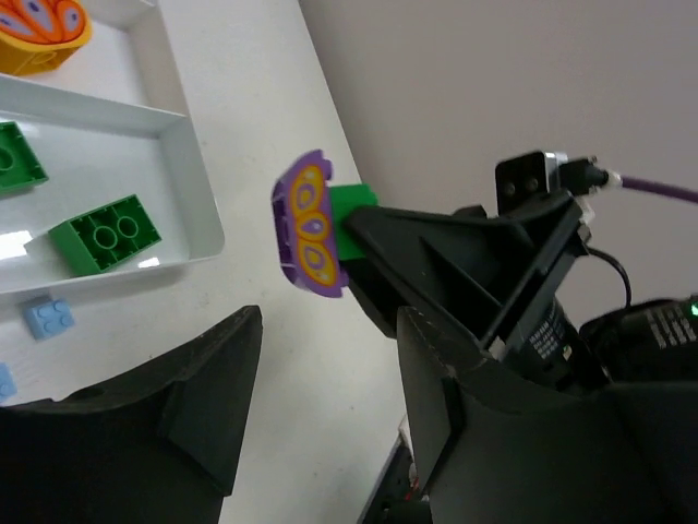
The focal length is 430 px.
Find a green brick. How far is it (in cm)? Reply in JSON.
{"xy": [100, 239], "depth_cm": 23.8}
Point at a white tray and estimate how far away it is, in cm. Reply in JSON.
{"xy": [103, 150], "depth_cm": 26.8}
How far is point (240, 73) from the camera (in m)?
0.42
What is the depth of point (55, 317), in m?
0.22
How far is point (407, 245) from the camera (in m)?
0.19
